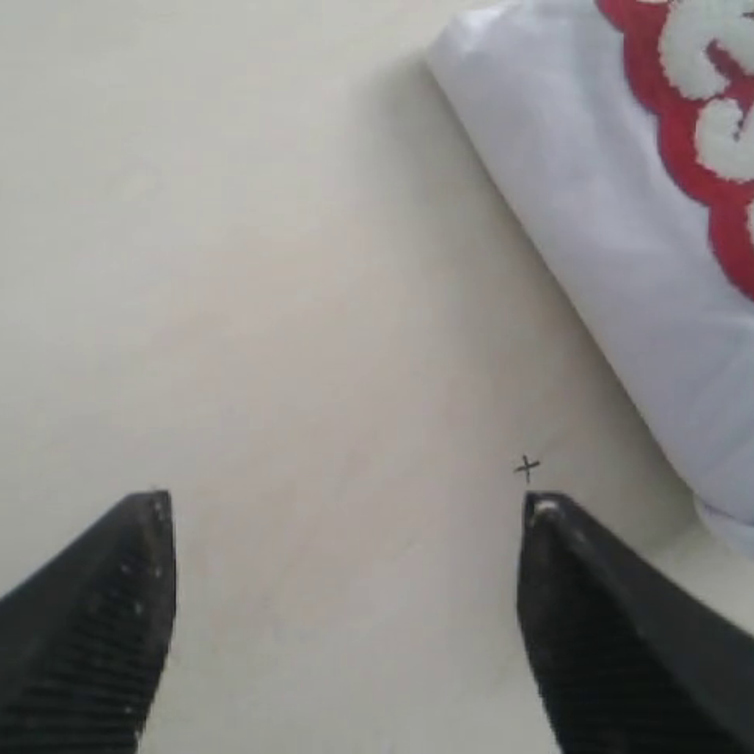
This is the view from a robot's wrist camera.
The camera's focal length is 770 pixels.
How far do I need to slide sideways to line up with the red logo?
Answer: Right by 0.139 metres.
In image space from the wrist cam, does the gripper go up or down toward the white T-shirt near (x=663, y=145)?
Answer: Up.
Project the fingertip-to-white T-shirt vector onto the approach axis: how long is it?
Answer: 0.179 metres.
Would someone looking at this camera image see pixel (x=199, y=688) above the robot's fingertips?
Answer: No.
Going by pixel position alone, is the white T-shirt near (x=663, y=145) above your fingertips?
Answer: Yes.
